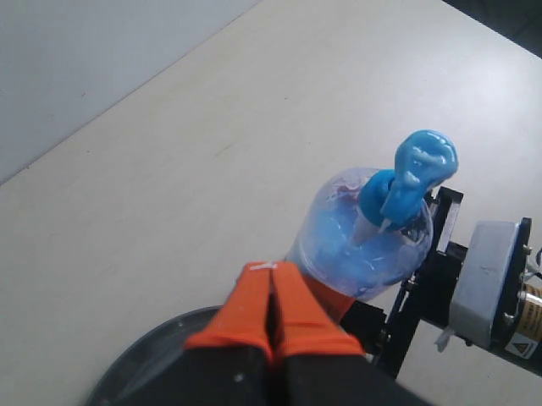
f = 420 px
Q1. the depth at point (501, 159)? Reply in plain English.
A1. That's 55.2 centimeters.

Q2. In terms of depth, which comes first from the camera: point (34, 68) or point (66, 199)? Reply in plain English.
A2. The nearer one is point (34, 68).

Q3. quick q: point (143, 295) farther from cam than point (190, 70)? Answer yes or no.
A3. no

Q4. Tell me the distance between point (163, 313) and point (143, 295). Reply in plain English.
A4. Roughly 2.8 centimeters.

Q5. Say how far point (66, 199) is from point (34, 68). Reply in plain English.
A5. ~14.4 centimeters

Q6. Point (24, 239) is how far from the camera? Reply in plain English.
A6. 44.7 centimeters or so.

Q7. 20 centimeters: is point (163, 313) farther than that from the camera? Answer yes or no.
A7. yes

